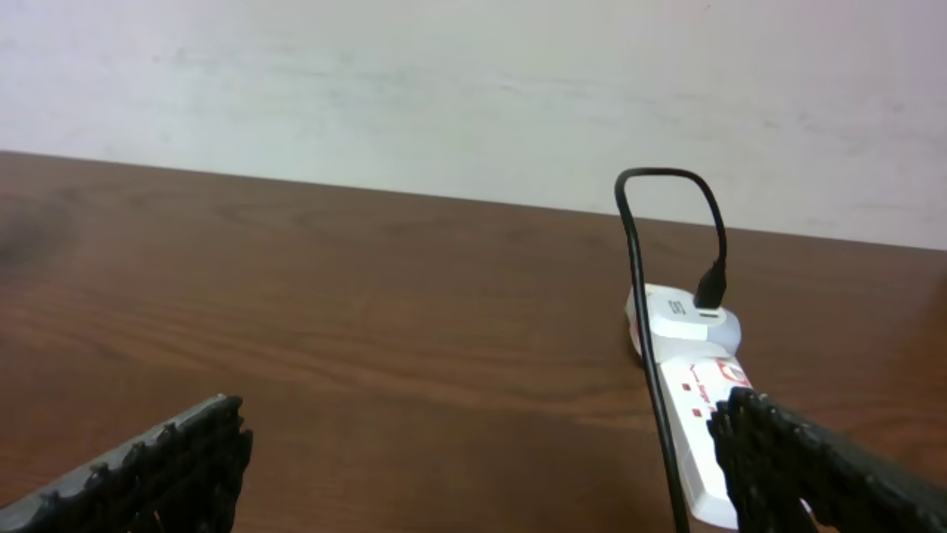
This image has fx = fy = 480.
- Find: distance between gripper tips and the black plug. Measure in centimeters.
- 29.1 centimetres
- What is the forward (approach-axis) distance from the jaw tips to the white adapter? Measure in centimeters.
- 20.1 centimetres
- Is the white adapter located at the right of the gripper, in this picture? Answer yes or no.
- Yes
